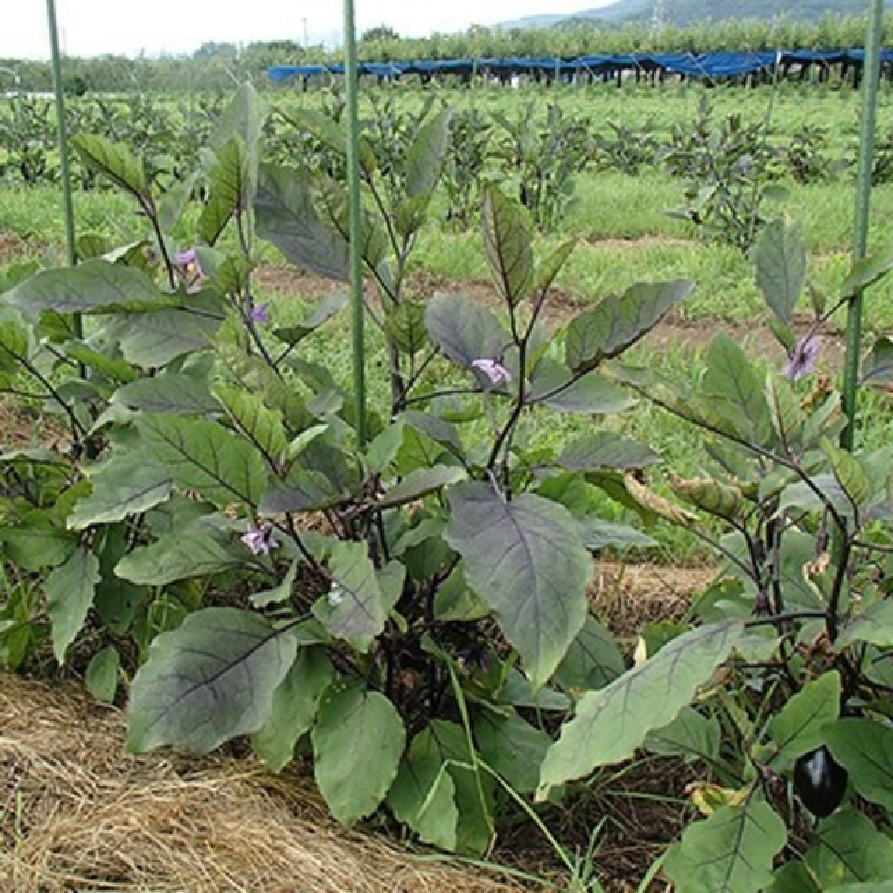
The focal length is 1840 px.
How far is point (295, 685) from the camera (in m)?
2.35
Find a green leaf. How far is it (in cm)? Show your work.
Pixel: (523, 569)
Endpoints: (480, 484), (564, 655)
Size in the image = √((564 - 480)² + (655 - 484)²) = 191 px
True size ≈ 21.5 cm
Depth = focal length × true size / size in the image = 1840 × 21.5 / 191 = 207.1 cm
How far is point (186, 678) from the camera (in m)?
2.21
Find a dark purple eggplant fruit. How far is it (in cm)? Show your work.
Pixel: (819, 782)
Endpoints: (814, 751), (826, 815)
Size in the image = √((826 - 814)² + (815 - 751)²) = 65 px
True size ≈ 7.5 cm
Depth = focal length × true size / size in the image = 1840 × 7.5 / 65 = 212.3 cm
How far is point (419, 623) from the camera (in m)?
2.44
